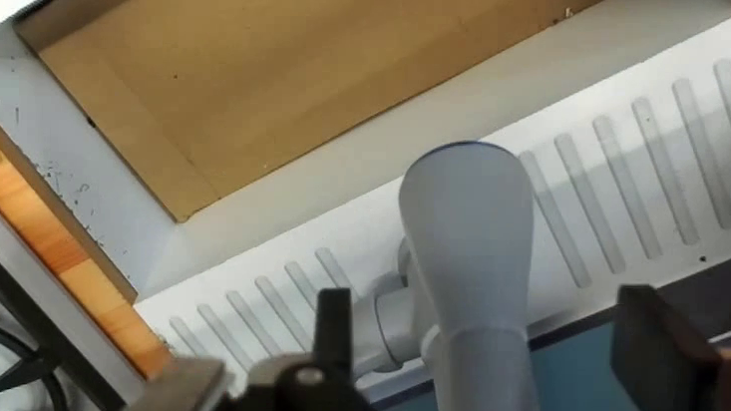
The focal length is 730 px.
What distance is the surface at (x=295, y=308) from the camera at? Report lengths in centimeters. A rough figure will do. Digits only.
39
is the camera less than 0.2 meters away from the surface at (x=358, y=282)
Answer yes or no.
no
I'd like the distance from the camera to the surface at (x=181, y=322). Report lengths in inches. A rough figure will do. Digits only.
16
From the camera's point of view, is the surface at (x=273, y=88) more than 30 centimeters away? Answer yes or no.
yes
